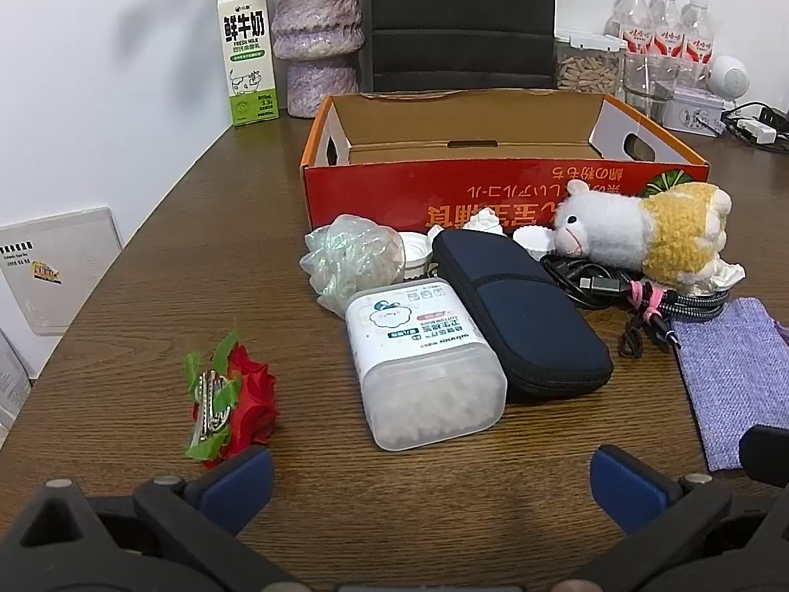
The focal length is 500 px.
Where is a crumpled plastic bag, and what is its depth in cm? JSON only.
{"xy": [351, 261], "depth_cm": 29.4}
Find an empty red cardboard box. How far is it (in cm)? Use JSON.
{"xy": [504, 195], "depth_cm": 36.2}
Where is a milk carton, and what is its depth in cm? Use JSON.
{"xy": [248, 58], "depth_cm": 62.0}
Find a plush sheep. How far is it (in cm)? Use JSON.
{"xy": [644, 231], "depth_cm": 30.0}
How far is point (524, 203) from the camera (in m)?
0.368
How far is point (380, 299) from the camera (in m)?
0.266
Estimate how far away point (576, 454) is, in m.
0.237
